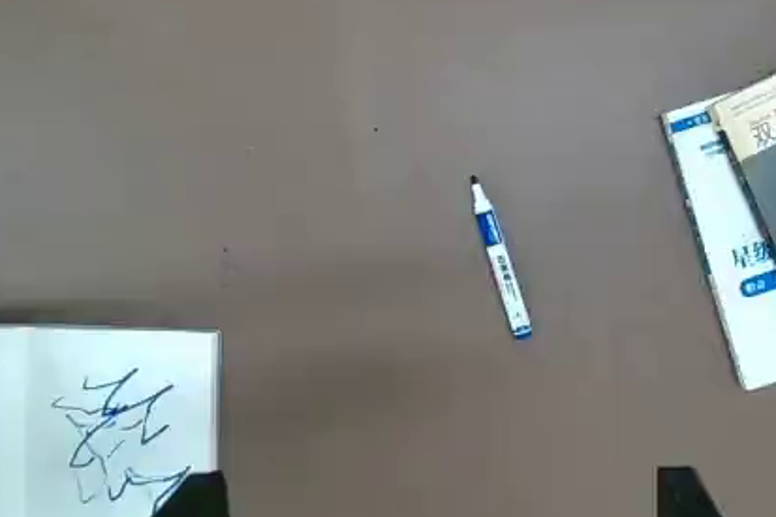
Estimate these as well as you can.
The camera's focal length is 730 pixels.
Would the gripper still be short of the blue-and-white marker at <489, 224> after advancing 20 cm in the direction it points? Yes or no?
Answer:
yes
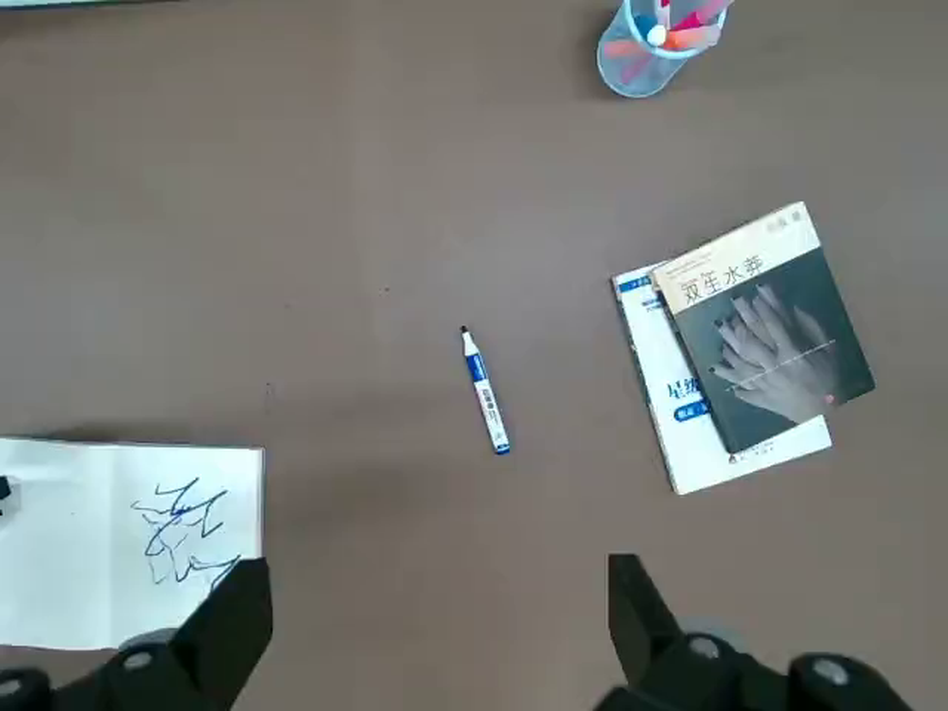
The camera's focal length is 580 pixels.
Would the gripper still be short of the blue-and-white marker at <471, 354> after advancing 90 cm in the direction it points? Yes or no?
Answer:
no
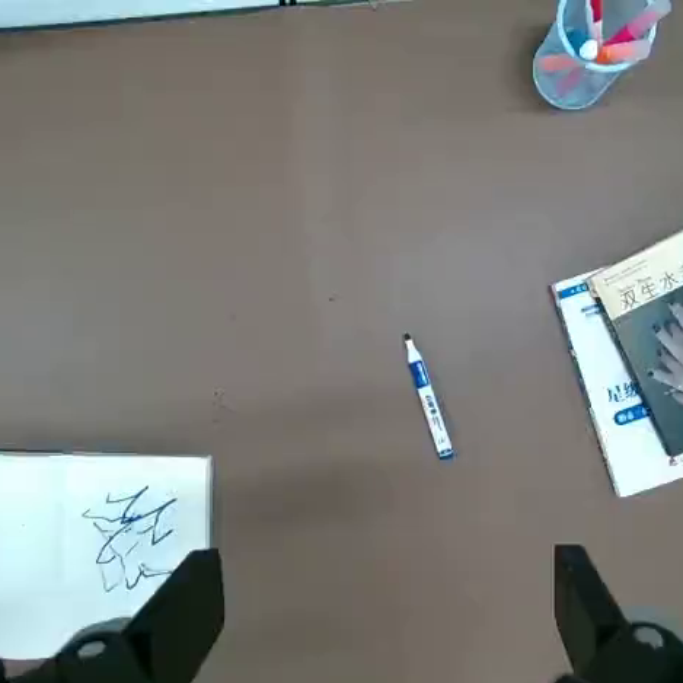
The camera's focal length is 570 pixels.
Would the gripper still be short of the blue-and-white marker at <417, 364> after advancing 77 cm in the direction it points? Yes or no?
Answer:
no
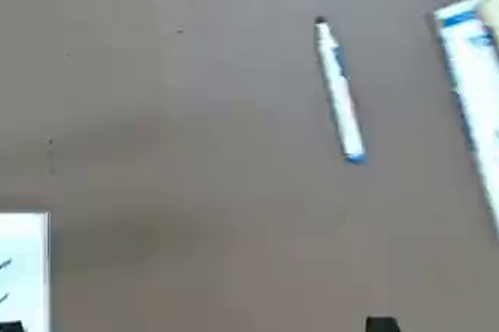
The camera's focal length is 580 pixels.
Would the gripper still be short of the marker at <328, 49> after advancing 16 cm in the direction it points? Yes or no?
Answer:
yes
